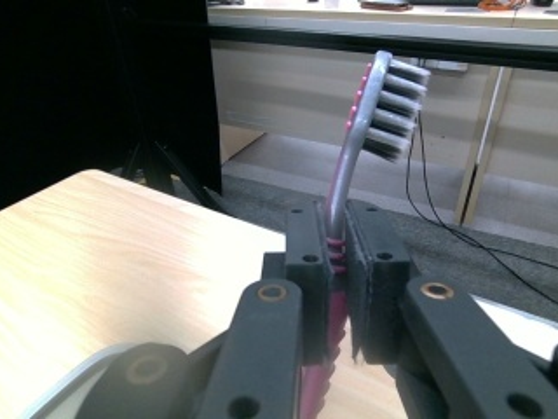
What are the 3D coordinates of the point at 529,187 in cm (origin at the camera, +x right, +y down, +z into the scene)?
(112.1, -9.8, 163.5)

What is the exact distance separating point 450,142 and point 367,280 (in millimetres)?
1404

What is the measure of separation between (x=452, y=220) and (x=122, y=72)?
4.573ft

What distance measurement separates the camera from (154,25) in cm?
123.1

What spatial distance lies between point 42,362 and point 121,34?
4.185ft

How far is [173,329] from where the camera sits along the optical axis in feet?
1.147

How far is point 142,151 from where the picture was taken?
1.582 meters

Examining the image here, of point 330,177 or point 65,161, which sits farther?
point 330,177

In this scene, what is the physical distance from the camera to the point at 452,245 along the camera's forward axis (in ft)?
4.660

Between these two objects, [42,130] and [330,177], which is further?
[330,177]

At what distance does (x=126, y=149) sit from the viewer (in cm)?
154.0

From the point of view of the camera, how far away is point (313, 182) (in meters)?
1.846

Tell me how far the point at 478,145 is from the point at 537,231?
45.4cm

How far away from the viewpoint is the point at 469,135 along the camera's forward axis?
1274 millimetres

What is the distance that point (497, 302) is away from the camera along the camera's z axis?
3.924ft

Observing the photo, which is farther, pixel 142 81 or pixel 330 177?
pixel 330 177

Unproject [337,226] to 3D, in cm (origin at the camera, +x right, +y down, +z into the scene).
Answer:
(1.6, 0.5, 10.3)
